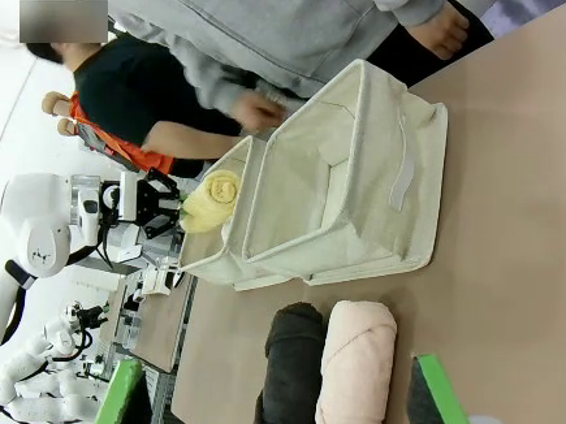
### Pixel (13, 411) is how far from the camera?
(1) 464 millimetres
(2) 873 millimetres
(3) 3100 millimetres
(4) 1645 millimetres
4

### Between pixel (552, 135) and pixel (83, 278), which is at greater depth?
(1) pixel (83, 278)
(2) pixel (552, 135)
1

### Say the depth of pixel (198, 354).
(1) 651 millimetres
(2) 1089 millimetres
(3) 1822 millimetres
2

